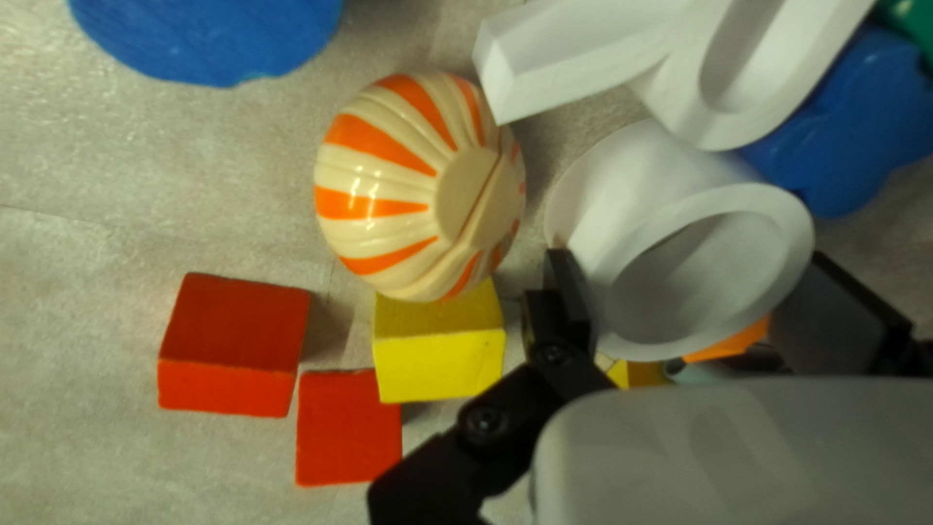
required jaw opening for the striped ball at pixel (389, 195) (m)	0.048
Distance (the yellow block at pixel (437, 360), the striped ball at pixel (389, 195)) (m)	0.068
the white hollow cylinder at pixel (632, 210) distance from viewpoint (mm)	127
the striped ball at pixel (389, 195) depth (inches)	4.3
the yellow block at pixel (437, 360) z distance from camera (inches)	6.3
